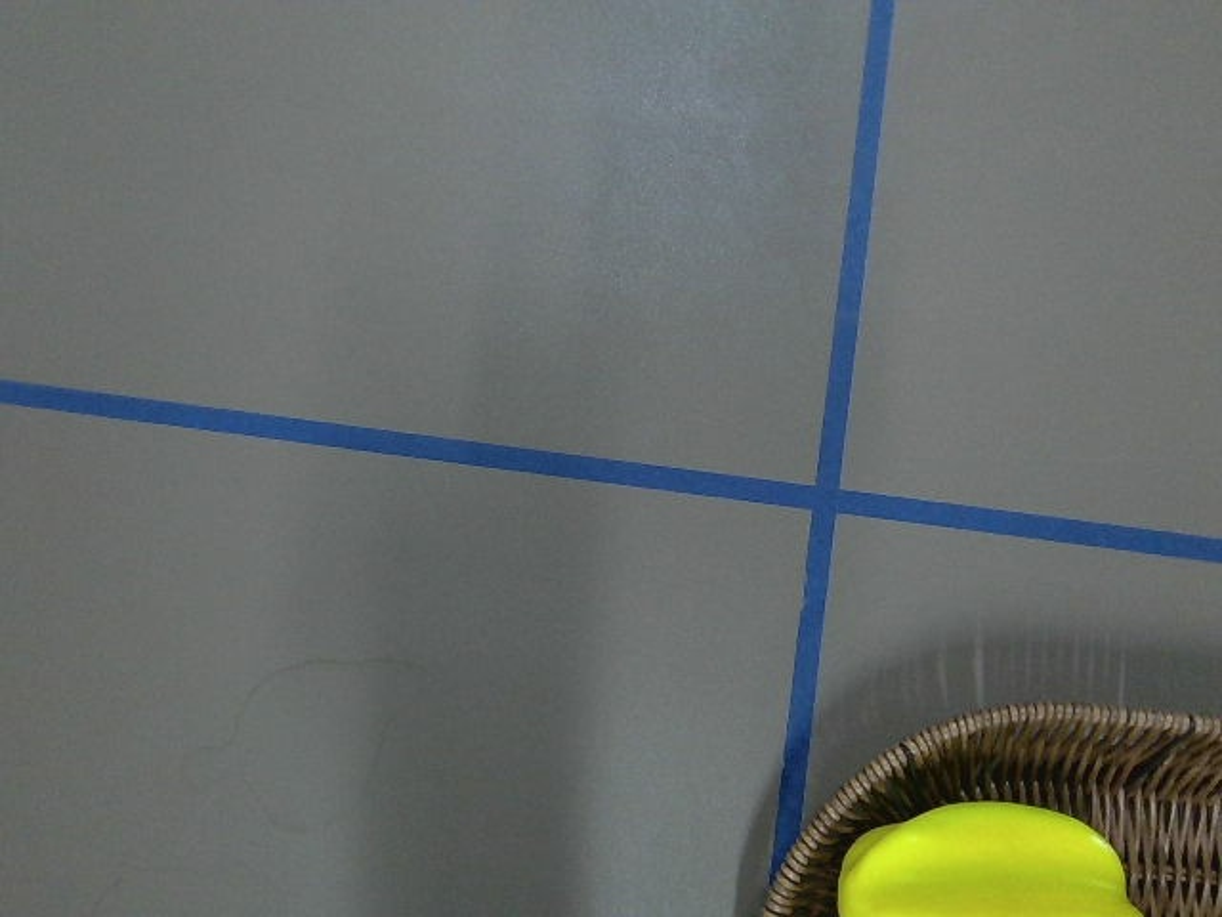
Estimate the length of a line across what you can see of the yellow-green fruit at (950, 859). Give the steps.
Real span ~ 9.7 cm
Edges: (844, 859), (1119, 859)
Span in the image = 1119 - 844 = 275 px
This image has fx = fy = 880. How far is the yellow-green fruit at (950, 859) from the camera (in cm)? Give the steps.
Depth = focal length * real span / span in the image = 880 * 9.7 / 275 = 31.0 cm
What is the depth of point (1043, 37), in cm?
38.6
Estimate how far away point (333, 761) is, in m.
0.364
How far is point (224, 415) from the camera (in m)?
0.377
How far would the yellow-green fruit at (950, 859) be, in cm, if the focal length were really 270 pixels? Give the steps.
Depth = focal length * real span / span in the image = 270 * 9.7 / 275 = 9.5 cm
